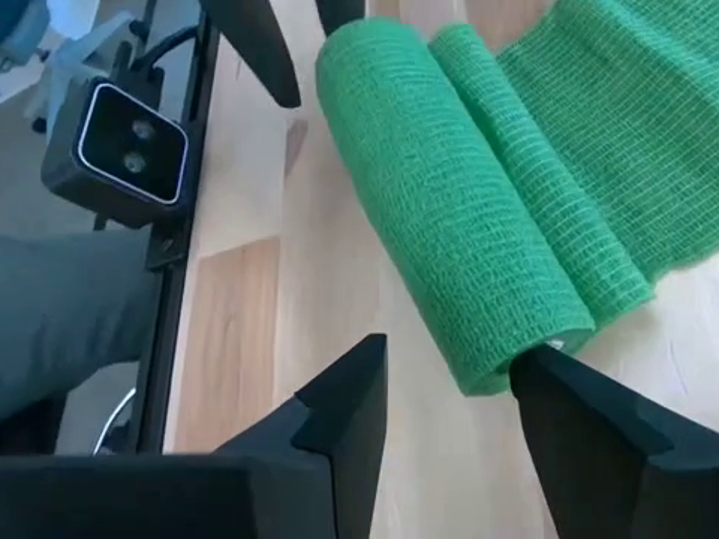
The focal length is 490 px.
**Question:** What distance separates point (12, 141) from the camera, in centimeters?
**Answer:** Approx. 245.7 cm

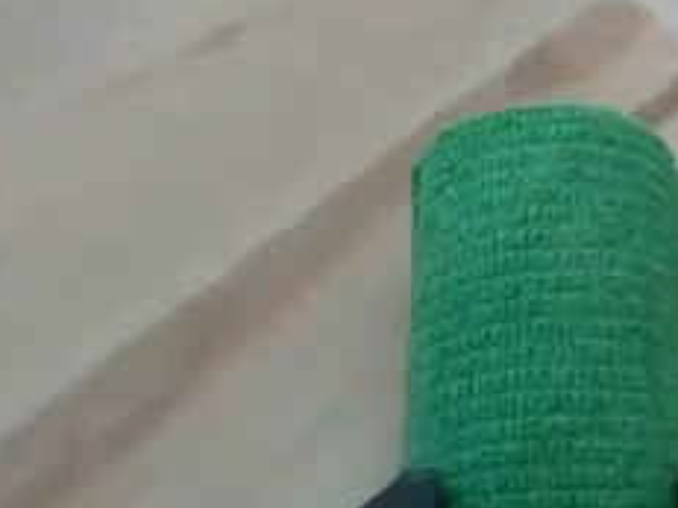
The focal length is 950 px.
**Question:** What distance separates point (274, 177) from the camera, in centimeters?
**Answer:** Approx. 17.0 cm

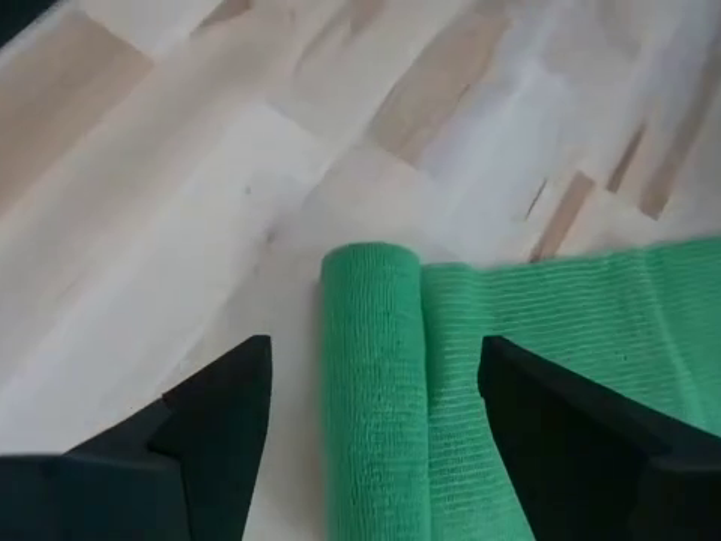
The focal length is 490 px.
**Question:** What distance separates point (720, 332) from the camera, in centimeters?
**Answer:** Approx. 20.9 cm

